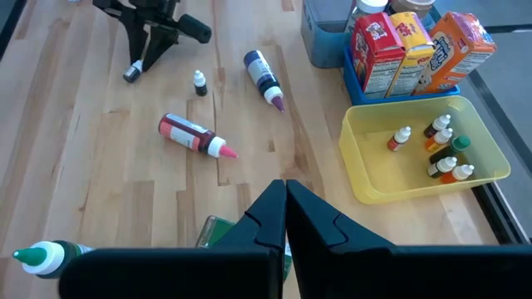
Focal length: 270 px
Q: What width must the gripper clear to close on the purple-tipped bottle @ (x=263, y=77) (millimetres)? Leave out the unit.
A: 34
